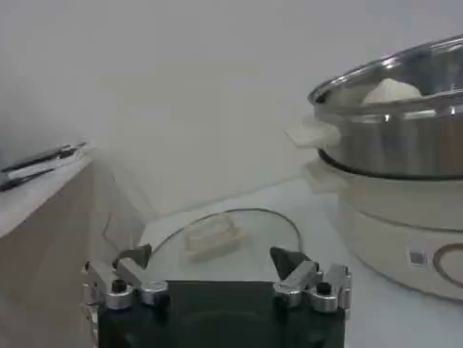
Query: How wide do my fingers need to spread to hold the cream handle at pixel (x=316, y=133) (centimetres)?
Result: Probably around 5.6 cm.
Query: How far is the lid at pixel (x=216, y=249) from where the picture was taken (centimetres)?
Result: Roughly 53.1 cm.
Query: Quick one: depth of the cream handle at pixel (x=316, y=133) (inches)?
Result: Depth: 13.1 in.
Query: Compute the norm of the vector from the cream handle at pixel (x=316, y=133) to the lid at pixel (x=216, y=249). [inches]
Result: ~10.9 in
